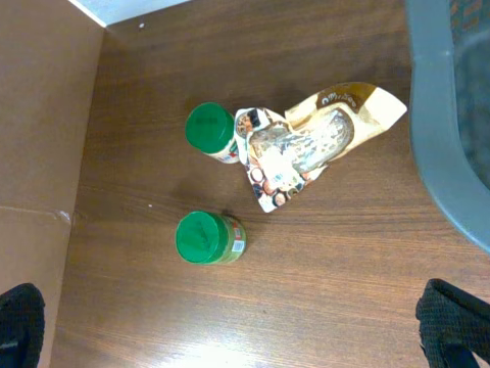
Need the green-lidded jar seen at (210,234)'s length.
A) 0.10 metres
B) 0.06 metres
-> A)
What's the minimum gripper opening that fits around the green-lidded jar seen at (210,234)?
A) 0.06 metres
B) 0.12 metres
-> A)
